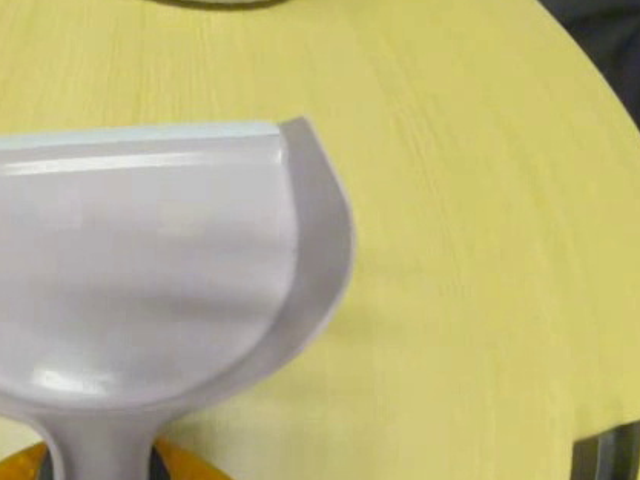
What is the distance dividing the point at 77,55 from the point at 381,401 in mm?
264

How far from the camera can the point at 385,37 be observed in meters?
0.35

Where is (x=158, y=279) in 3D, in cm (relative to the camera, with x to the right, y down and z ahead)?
(-5.9, 1.7, 18.0)

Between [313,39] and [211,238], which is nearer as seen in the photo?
[211,238]

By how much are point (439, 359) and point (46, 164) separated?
0.20 meters

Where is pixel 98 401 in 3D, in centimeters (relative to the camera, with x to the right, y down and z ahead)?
(-7.0, 6.2, 15.0)

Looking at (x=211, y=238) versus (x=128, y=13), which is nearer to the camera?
(x=211, y=238)

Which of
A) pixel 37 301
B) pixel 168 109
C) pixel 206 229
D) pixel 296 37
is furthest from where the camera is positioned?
pixel 296 37

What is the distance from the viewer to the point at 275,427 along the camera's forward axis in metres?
0.18

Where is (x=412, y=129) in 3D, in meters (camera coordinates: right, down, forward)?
(0.060, -0.073, 0.298)

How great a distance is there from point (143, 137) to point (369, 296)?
125 mm

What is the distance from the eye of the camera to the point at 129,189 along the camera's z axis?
0.19 meters

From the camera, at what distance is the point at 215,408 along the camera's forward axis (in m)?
0.18

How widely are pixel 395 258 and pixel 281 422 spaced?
102 mm

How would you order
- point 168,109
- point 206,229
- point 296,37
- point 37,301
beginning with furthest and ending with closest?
point 296,37 > point 168,109 > point 206,229 > point 37,301

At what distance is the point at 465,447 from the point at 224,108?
0.737 feet

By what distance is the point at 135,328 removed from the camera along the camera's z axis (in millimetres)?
168

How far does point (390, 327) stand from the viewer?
0.731 ft

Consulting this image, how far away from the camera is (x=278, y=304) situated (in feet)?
0.62

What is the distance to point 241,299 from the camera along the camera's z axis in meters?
0.19

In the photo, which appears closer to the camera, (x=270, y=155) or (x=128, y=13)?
(x=270, y=155)

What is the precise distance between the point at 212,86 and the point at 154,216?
0.383ft

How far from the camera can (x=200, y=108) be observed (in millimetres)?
257
